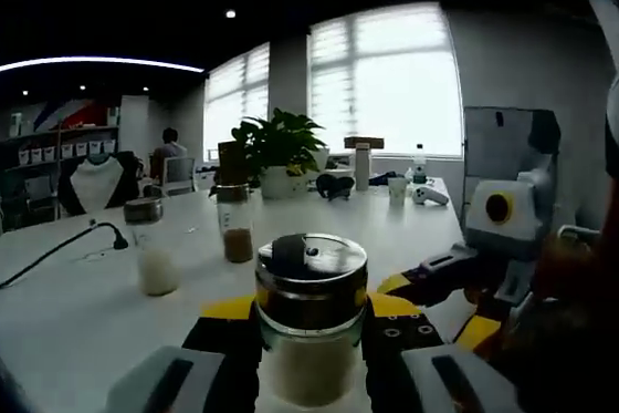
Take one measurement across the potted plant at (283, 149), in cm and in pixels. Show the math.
Physical span ≈ 31.2 cm
Edges: (271, 119), (301, 190)
Span in pixels = sqrt((301 - 271)^2 + (190 - 119)^2) = 77 px
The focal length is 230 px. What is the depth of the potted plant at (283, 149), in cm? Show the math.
Depth = focal length * physical span / span in pixels = 230 * 31.2 / 77 = 93.2 cm
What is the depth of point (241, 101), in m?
3.291
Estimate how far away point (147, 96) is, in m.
3.780
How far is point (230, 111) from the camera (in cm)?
344.9
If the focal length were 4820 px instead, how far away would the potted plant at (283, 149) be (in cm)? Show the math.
Depth = focal length * physical span / span in pixels = 4820 * 31.2 / 77 = 1953.0 cm
